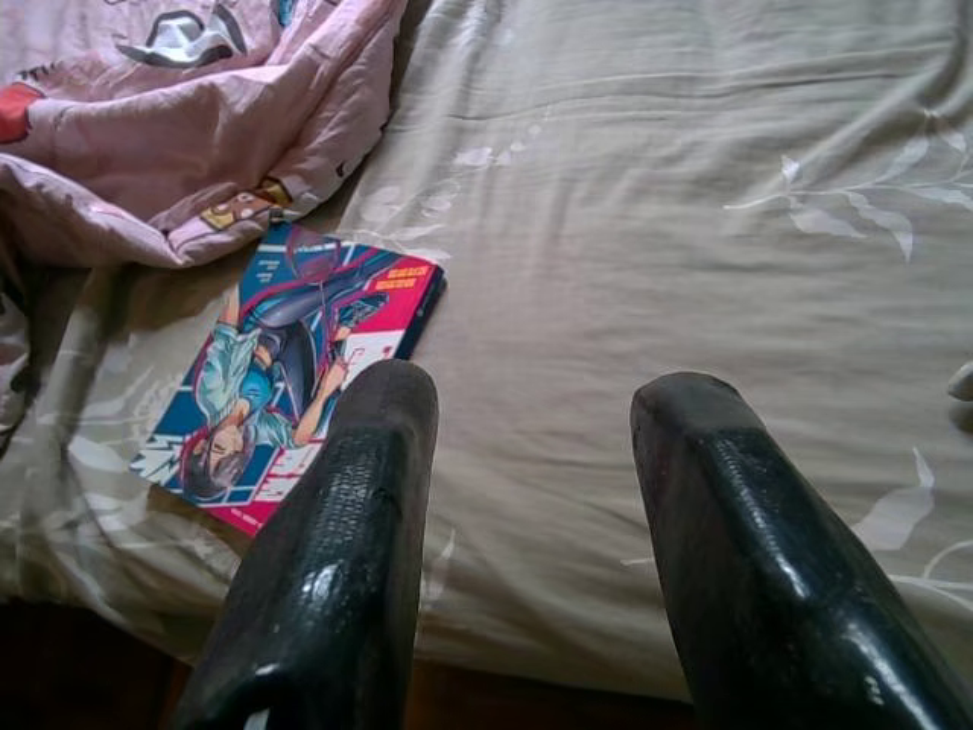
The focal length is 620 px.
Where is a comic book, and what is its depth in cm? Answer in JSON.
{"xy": [323, 307], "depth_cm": 42.2}
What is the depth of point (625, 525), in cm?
32.5
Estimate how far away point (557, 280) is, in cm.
38.9
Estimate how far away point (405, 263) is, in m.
0.41
